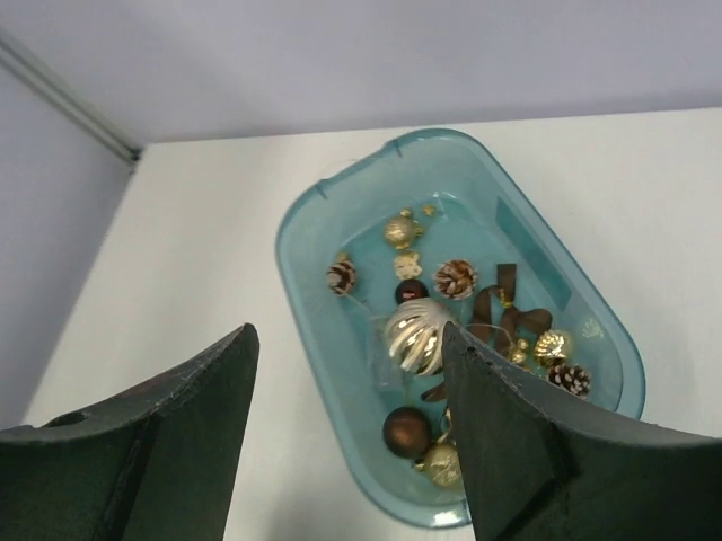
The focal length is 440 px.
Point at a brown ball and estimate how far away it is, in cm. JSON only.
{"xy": [406, 431], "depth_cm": 40.5}
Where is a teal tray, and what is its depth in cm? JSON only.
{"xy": [299, 236], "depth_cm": 50.5}
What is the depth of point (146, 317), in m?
0.62
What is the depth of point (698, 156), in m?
0.46
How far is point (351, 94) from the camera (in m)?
0.58
